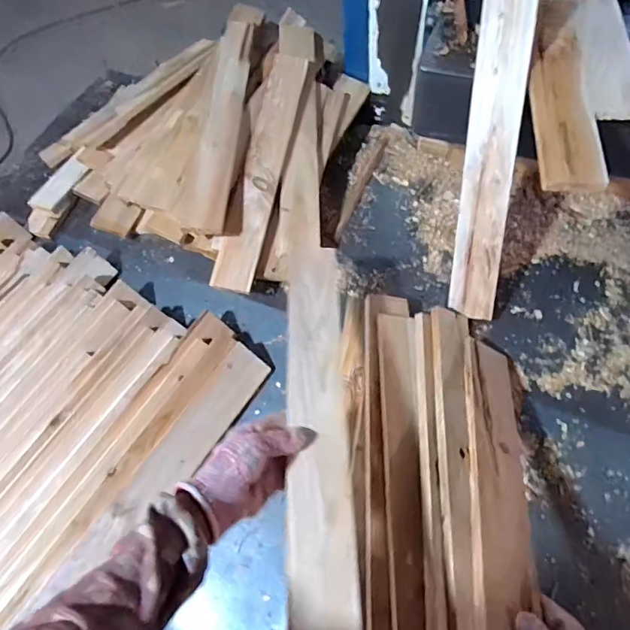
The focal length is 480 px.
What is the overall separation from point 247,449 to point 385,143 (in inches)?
28.58

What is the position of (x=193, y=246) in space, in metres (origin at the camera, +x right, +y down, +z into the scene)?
(-0.209, -0.119, 0.820)

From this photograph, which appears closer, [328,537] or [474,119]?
[328,537]

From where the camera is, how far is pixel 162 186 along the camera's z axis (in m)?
0.83

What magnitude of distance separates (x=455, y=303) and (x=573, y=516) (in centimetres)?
33.1

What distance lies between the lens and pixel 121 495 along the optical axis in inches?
25.50

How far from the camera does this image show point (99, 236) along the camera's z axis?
0.92 metres

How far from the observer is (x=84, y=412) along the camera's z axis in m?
0.70

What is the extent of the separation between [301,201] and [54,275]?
44.6 centimetres

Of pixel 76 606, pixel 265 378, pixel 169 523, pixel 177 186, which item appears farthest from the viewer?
pixel 177 186

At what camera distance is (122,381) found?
28.41 inches

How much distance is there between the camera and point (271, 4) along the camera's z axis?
2286 millimetres

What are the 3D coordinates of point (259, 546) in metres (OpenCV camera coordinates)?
(-0.075, 0.314, 0.645)

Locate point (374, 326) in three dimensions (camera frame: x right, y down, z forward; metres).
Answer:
(0.089, 0.017, 0.714)

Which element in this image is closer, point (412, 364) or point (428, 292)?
point (412, 364)

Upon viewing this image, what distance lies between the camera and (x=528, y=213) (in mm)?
841

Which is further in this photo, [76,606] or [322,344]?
[322,344]

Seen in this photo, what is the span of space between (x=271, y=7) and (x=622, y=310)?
2218 mm

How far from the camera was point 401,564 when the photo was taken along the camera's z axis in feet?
1.89

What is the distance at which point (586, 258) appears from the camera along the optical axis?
0.81 metres

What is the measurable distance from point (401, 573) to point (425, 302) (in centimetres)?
40.4

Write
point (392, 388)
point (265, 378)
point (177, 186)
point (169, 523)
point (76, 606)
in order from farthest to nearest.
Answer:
point (177, 186) → point (265, 378) → point (392, 388) → point (169, 523) → point (76, 606)

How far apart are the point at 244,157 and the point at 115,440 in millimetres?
503
